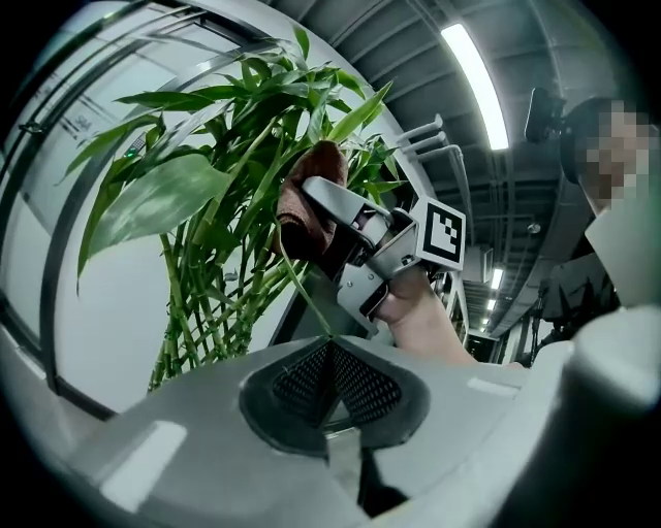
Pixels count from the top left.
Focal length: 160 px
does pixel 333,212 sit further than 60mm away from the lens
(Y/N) Y
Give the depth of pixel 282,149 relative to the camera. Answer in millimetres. The camera is 224mm from pixel 282,149.
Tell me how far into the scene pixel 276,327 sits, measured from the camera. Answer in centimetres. About 72.1cm.
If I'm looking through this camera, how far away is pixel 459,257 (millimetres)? The camera is 132mm from pixel 459,257.
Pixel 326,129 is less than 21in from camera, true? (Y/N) Y
